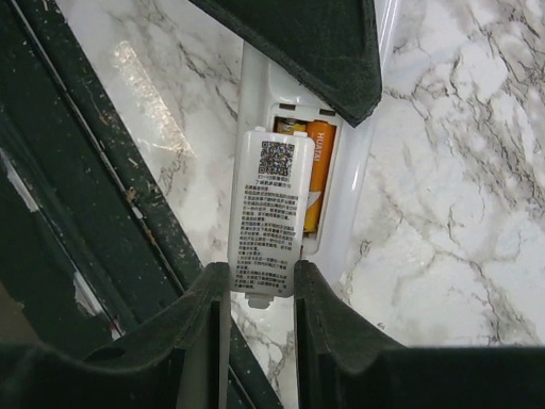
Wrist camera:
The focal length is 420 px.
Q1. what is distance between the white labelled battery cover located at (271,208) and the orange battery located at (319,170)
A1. 0.022 m

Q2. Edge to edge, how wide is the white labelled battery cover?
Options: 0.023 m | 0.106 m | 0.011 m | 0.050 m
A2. 0.023 m

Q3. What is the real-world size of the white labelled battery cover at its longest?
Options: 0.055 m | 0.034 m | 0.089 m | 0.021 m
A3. 0.055 m

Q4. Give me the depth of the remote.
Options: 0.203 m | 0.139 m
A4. 0.139 m

